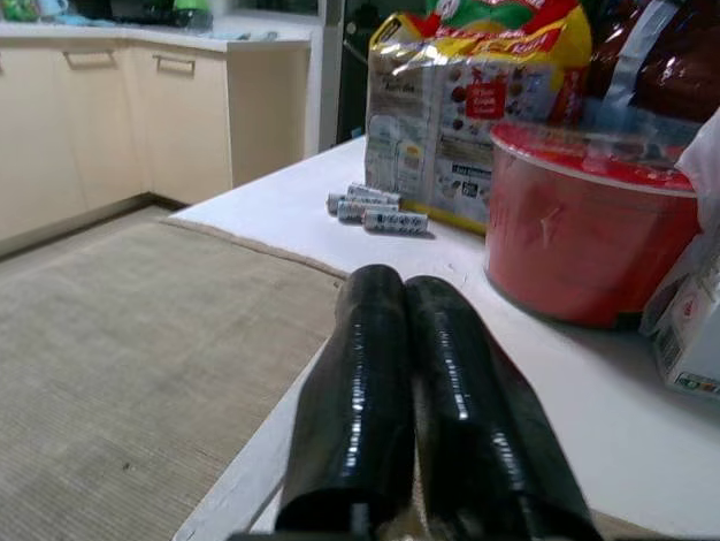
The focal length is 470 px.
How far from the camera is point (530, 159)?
22.5cm

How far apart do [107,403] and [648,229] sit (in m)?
0.236

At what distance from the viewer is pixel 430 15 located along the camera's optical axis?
367mm

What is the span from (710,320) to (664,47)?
187mm

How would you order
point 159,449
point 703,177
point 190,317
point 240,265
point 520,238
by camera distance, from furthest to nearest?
point 240,265
point 520,238
point 190,317
point 703,177
point 159,449

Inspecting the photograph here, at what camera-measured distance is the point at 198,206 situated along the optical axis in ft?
1.131

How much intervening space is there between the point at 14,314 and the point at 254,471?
146mm

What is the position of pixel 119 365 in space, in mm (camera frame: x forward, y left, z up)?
(190, 99, -39)

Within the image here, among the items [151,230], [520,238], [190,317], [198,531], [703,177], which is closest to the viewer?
[198,531]

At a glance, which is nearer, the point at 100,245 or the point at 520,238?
the point at 520,238

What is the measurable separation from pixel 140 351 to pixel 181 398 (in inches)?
1.42

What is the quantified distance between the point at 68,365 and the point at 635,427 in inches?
9.11

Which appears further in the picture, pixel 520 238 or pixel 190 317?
pixel 520 238

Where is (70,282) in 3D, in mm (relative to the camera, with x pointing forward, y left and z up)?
(240, 151, -6)

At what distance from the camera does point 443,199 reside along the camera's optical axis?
34.8 centimetres

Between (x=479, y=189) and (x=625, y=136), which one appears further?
(x=479, y=189)

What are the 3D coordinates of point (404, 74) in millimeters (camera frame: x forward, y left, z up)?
(334, -32, 142)

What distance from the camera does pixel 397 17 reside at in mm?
353

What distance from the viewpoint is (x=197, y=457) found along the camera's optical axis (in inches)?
6.13

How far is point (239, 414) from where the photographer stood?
173 millimetres

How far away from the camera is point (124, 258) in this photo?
26.7cm

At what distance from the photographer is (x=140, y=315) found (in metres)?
0.220

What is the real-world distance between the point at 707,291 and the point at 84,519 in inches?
9.40
